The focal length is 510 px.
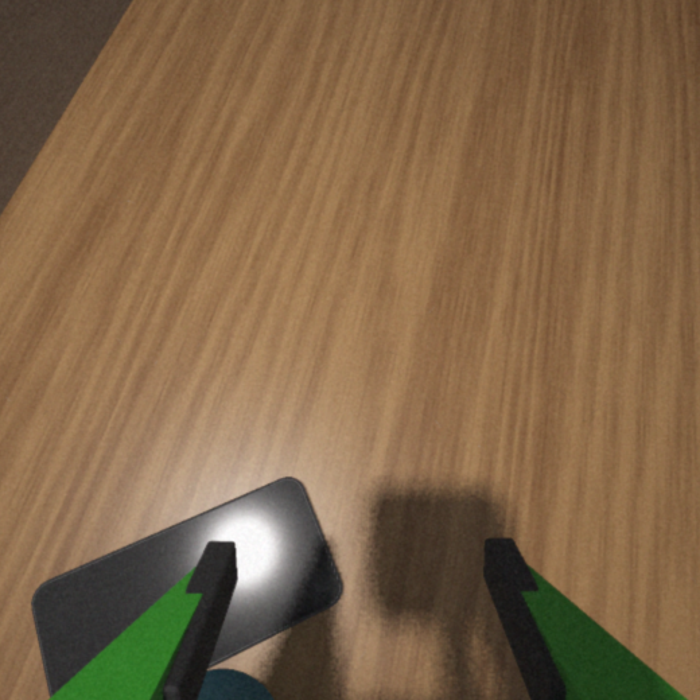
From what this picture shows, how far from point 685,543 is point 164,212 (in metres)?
0.394

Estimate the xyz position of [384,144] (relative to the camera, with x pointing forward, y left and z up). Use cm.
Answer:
(39.5, -2.7, 16.0)

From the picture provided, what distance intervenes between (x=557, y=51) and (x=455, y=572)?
43.6cm

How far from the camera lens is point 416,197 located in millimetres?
380

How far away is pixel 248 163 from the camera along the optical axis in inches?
14.89

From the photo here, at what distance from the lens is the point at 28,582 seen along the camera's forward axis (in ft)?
0.888

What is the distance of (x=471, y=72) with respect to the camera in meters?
0.431

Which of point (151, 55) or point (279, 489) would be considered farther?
point (151, 55)

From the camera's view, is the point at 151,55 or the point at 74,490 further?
the point at 151,55

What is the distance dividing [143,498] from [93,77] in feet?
1.078

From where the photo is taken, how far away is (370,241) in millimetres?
363

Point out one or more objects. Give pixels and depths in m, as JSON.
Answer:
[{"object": "phone", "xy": [151, 564], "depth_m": 0.271}]

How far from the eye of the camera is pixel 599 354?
1.133ft

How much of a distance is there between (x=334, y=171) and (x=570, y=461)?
0.847 ft

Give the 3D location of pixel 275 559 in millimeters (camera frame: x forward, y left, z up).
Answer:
(277, 40, -112)

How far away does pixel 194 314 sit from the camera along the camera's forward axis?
0.332 meters

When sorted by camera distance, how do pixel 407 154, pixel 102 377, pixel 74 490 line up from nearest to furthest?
pixel 74 490
pixel 102 377
pixel 407 154

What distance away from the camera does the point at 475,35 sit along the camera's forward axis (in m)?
0.447
